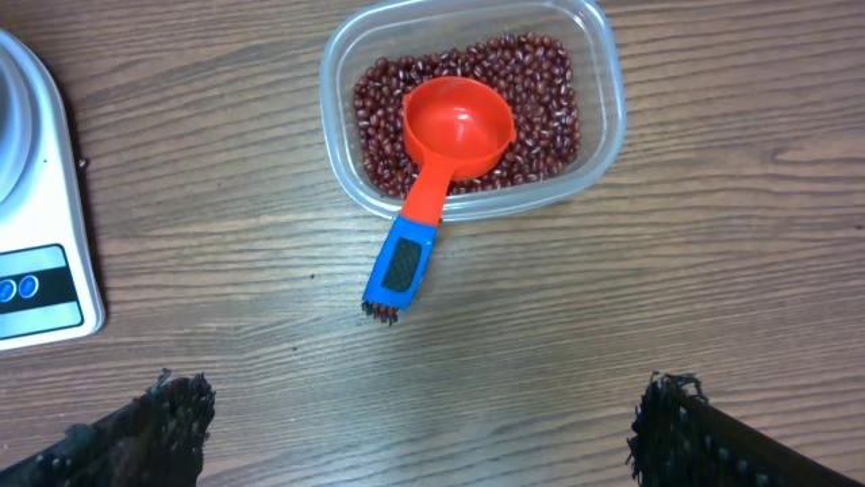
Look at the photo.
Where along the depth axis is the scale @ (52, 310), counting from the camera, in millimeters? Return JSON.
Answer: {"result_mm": 284}
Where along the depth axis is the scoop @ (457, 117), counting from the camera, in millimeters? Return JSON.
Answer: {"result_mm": 276}
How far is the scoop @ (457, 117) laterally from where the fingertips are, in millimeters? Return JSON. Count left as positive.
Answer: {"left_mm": -16}
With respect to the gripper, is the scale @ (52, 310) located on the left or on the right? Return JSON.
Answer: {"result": "left"}
